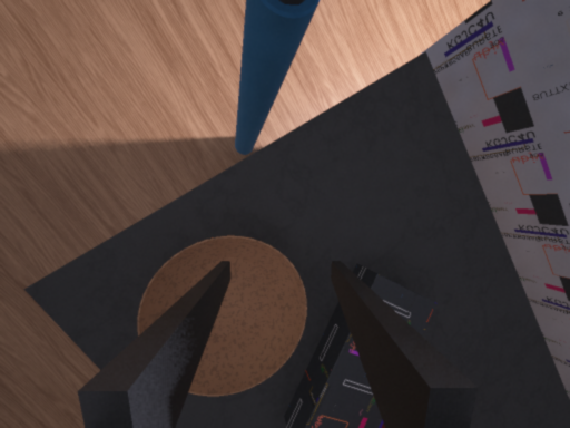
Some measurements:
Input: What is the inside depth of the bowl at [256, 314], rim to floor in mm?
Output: 51mm
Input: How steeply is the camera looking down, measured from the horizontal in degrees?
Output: 76°
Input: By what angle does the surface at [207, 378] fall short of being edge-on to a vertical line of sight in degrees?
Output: 24°
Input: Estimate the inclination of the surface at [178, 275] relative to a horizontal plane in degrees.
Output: 47°
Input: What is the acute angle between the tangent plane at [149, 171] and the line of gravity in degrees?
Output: 90°
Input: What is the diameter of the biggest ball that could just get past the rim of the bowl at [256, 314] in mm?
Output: 168mm
